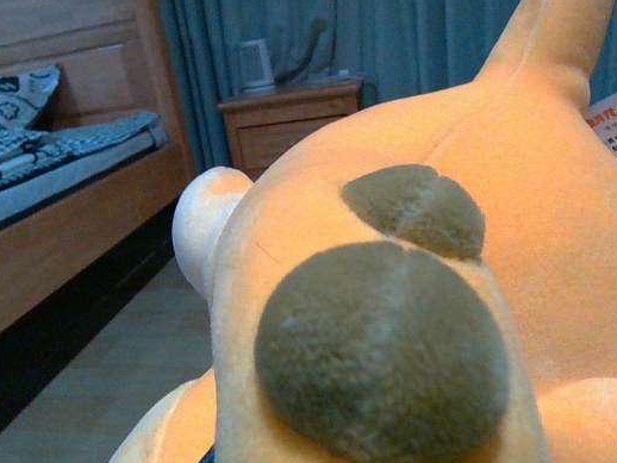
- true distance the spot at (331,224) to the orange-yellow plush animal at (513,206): 2.3 inches
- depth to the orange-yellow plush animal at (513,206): 4.4 inches
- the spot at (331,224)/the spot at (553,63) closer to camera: The spot at (331,224)
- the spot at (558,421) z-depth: 3.8 inches
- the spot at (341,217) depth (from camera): 2.9 inches
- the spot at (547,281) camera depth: 4.2 inches
